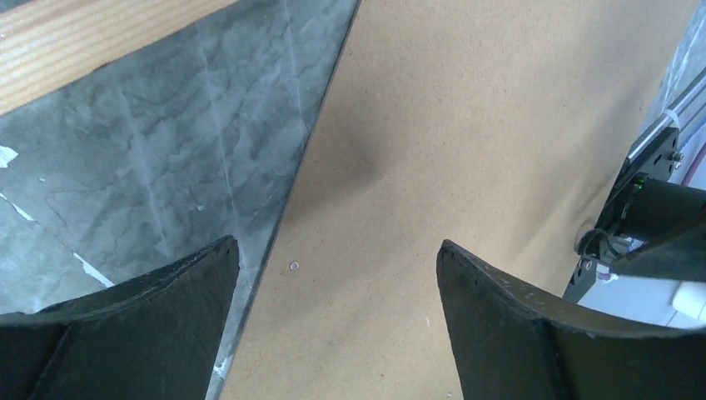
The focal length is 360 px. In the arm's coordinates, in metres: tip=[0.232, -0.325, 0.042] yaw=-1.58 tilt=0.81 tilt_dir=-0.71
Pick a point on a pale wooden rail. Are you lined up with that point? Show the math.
Pale wooden rail: at (65, 37)
Spot straight below the gripper: (306, 223)
Error right in the image ≈ -0.078 m
Error up in the image ≈ 0.074 m
Image right, in the arm's axes = (cos(yaw), sin(yaw)) = (cos(-1.58), sin(-1.58)) = (-0.009, -1.000)
Image up, in the arm's axes = (-sin(yaw), cos(yaw)) = (1.000, -0.009)
Move = error right · image right + error up · image up = -0.078 · (-0.009, -1.000) + 0.074 · (1.000, -0.009) = (0.075, 0.077) m
Goal = tip + move = (0.232, -0.325) + (0.075, 0.077) = (0.307, -0.248) m
Distance to move = √(0.075² + 0.077²) = 0.107 m
Lined up (within 0.02 m)? 0.107 ≥ 0.02, so no
